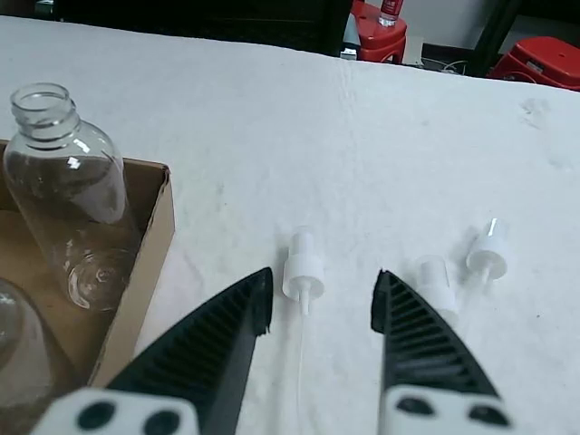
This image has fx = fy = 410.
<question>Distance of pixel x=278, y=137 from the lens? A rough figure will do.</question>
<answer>14 inches</answer>
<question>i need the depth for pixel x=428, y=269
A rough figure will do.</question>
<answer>11 inches</answer>
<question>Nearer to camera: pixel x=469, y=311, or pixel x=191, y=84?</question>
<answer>Pixel x=469, y=311</answer>
